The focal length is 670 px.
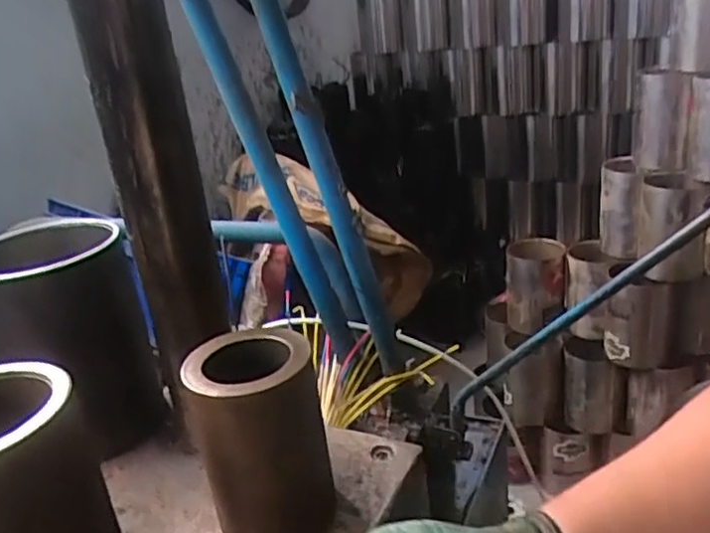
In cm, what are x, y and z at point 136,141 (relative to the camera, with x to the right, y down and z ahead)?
(-15.6, -8.9, 48.2)

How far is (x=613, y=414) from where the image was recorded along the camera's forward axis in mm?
1028

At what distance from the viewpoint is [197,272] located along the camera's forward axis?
0.55 metres

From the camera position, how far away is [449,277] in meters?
1.50

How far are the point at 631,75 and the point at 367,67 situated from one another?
0.68 m

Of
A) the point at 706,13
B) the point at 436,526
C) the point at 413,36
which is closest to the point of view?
the point at 436,526

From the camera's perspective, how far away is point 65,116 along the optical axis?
896 millimetres

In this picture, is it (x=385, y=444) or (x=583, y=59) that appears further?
(x=583, y=59)

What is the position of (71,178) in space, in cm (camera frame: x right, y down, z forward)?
(-40.7, -12.7, 97.6)

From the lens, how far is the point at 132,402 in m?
0.60

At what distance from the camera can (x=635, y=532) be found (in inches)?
14.23

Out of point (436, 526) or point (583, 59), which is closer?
point (436, 526)

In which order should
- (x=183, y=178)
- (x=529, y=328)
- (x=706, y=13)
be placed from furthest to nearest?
(x=529, y=328) > (x=706, y=13) > (x=183, y=178)

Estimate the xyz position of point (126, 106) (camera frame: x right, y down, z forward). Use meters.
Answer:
(-0.160, -0.111, 0.473)

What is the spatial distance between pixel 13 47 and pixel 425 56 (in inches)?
40.71

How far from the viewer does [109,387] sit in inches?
23.21

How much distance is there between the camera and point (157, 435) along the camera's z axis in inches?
23.93

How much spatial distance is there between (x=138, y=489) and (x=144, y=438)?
61 millimetres

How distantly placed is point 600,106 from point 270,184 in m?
1.05

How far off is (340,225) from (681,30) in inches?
22.13

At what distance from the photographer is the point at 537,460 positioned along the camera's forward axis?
42.97 inches

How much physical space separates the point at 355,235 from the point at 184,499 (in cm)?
29.1

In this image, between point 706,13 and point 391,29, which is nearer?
point 706,13
